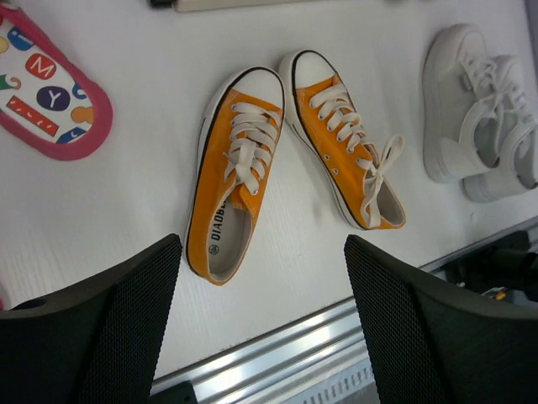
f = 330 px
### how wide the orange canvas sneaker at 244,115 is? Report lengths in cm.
7.5

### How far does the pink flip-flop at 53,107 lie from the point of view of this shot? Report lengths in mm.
298

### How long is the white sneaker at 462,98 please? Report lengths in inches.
9.0

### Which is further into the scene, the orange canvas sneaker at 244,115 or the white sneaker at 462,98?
white sneaker

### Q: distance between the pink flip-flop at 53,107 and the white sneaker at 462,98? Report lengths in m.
0.501

